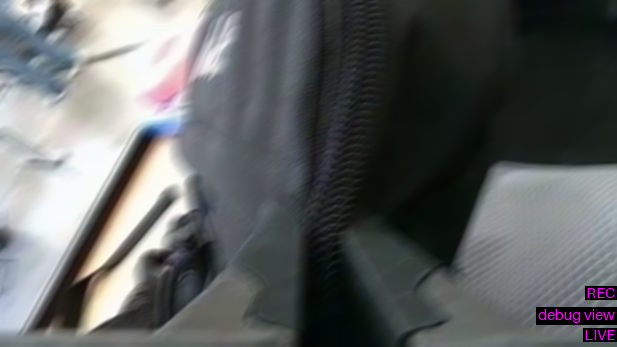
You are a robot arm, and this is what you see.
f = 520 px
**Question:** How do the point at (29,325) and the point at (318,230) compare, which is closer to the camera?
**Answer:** the point at (318,230)

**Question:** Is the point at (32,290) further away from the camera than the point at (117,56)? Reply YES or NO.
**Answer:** NO

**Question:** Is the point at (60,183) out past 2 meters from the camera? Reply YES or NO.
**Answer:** YES

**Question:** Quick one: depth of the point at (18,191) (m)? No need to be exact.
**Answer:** ~3.2 meters

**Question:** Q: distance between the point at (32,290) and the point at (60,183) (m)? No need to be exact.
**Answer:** ~0.7 meters

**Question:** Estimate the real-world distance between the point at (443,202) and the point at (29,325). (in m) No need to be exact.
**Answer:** ~0.6 meters

